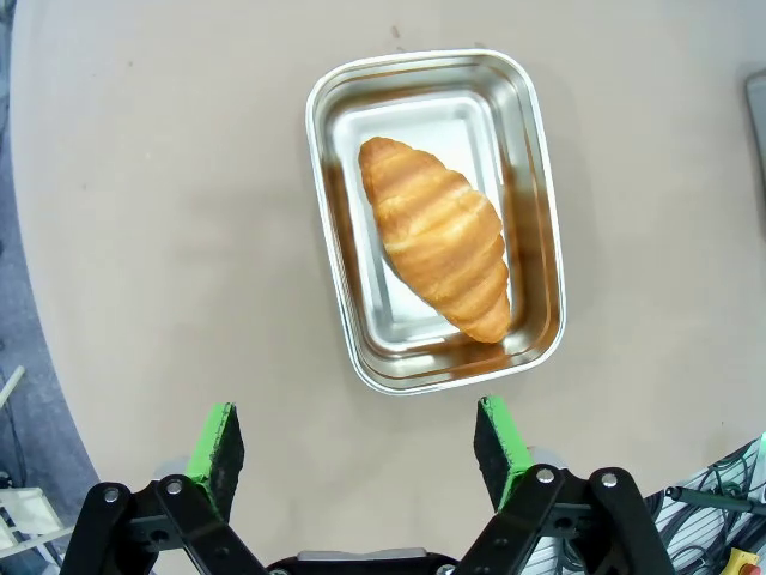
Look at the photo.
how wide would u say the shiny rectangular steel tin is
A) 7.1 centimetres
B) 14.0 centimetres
B

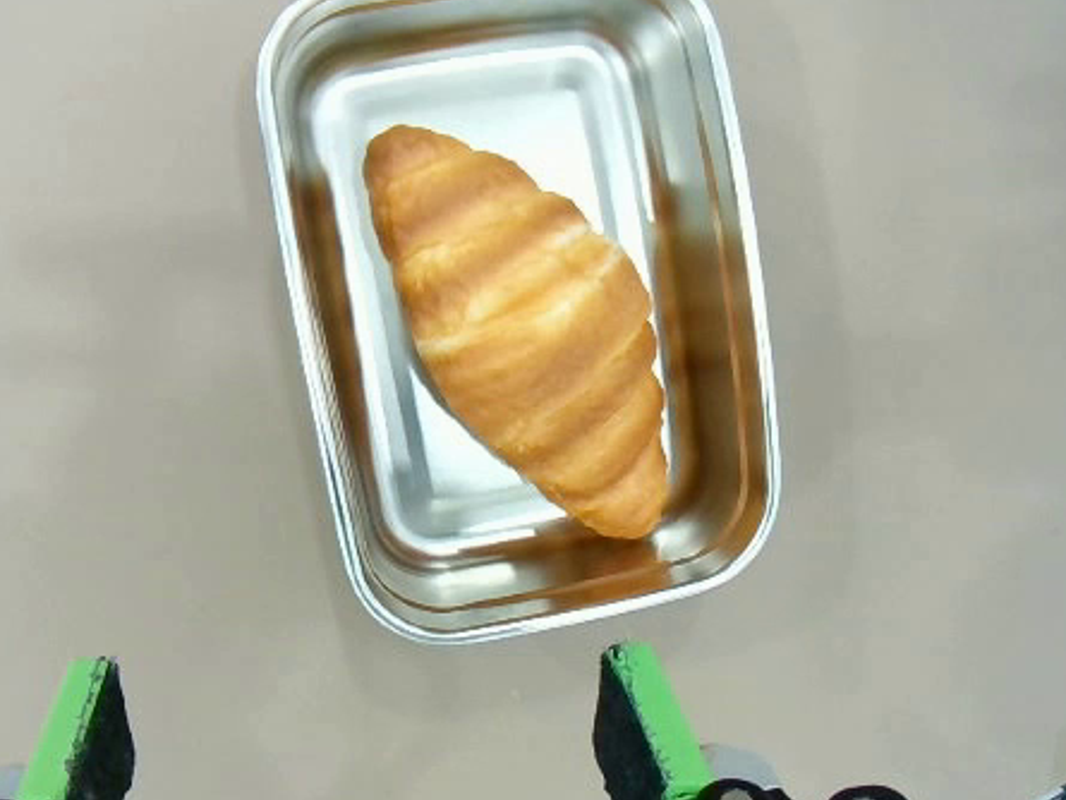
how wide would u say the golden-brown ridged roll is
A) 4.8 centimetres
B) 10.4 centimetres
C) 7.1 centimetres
C

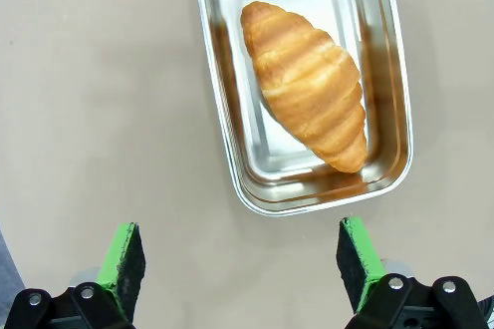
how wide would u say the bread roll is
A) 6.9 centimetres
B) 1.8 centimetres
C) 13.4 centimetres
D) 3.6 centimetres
A

